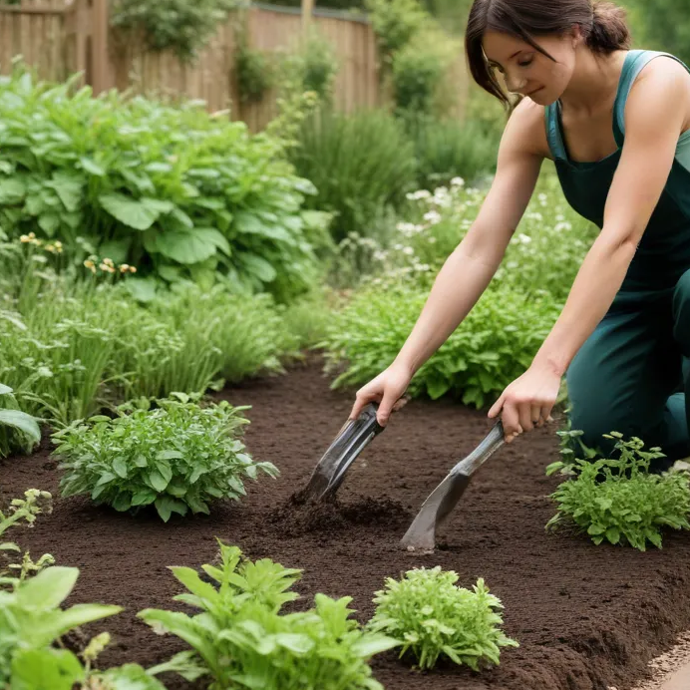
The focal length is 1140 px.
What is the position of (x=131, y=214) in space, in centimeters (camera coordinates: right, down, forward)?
(-91, -56, 488)

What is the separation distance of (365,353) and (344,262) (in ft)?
8.75

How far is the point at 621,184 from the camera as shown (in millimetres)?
2532

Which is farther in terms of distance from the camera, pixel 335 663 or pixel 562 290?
pixel 562 290

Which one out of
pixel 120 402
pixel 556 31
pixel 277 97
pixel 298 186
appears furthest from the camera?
pixel 277 97

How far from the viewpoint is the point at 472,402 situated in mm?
4345

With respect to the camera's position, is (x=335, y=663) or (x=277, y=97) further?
(x=277, y=97)

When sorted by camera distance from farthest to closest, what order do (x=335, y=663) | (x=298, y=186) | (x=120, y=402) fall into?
(x=298, y=186), (x=120, y=402), (x=335, y=663)

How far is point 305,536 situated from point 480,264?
797mm

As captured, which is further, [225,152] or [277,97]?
[277,97]

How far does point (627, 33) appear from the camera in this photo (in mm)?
2703

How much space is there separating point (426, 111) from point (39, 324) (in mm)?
8900

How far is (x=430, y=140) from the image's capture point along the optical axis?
9.56 meters

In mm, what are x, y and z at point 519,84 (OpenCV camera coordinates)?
(384, -571, 2494)

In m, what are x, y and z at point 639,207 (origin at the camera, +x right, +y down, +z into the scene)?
(0.65, -0.30, 2.52)

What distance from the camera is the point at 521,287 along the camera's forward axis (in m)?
4.96

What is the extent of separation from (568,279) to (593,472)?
2.50 meters

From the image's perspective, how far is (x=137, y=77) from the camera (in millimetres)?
7318

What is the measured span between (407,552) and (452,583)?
1.98 ft

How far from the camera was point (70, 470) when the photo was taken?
9.64ft

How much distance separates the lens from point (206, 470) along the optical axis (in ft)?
8.85

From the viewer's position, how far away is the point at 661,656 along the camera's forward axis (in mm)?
2282

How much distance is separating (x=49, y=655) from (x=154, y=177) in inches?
154
